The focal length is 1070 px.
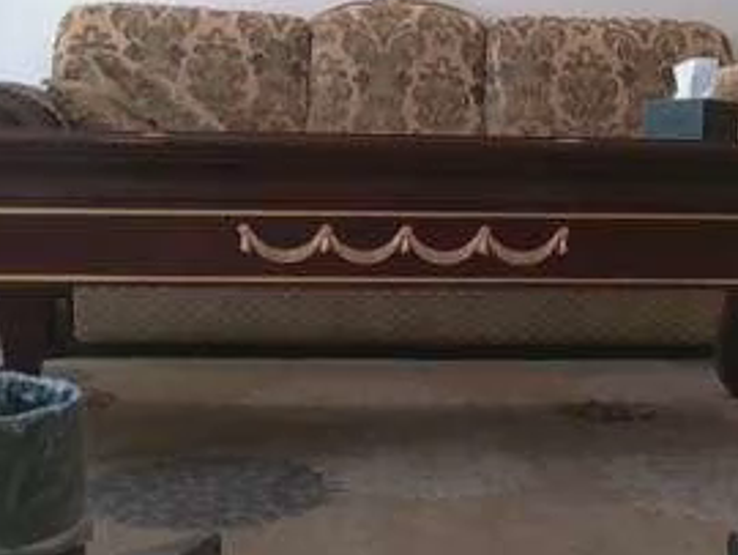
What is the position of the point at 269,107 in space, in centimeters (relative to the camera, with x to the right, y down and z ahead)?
(-28.8, -49.6, 317.5)

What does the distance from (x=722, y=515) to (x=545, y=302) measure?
3.725ft

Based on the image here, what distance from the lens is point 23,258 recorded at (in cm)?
146.7

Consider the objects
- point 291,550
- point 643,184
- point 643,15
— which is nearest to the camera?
point 291,550

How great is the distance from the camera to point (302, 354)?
8.776ft

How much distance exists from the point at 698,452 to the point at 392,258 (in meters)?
0.667

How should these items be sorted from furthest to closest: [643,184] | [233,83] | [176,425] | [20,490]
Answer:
1. [233,83]
2. [176,425]
3. [643,184]
4. [20,490]

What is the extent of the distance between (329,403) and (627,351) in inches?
35.39

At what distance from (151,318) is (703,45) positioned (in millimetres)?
1772

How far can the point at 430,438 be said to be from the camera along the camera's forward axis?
1845mm

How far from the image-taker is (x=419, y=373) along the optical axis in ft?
8.148

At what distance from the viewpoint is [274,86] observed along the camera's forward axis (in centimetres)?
318.8

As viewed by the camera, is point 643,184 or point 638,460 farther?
point 638,460

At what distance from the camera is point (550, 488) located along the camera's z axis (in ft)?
5.102

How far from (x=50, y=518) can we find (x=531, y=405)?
53.91 inches

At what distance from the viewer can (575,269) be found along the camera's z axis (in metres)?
1.413

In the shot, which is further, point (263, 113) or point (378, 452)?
point (263, 113)

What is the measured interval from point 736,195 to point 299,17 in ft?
6.750

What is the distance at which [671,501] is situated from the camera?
1490mm

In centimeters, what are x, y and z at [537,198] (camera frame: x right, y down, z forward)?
(23.3, -10.9, 146.9)

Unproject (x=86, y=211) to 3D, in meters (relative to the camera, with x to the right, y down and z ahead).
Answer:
(-0.377, -0.088, 1.460)

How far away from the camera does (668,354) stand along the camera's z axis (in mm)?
2691
